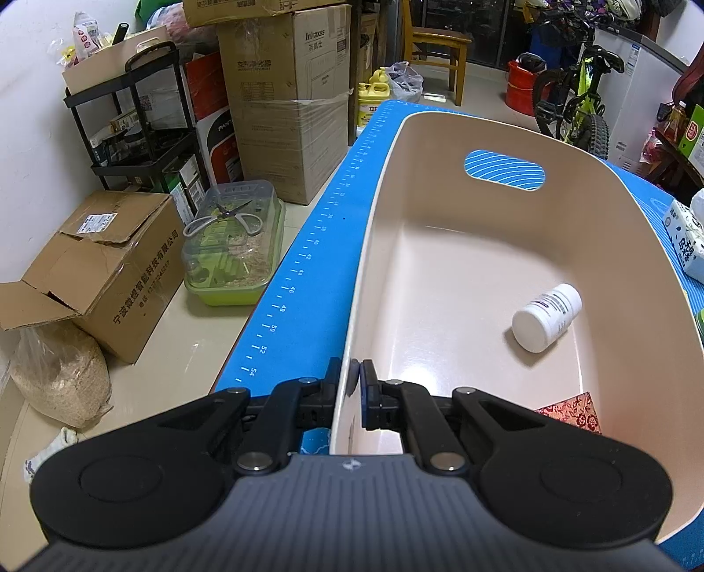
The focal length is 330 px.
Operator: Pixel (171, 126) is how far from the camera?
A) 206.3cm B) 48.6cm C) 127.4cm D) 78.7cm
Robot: D
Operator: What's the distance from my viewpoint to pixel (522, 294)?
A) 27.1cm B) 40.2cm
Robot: A
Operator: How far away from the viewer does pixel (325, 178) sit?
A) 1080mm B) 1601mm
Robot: A
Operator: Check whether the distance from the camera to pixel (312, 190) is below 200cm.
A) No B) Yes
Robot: B
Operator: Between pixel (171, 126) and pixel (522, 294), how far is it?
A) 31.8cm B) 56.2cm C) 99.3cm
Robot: C
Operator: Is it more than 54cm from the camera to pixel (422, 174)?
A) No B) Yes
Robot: A
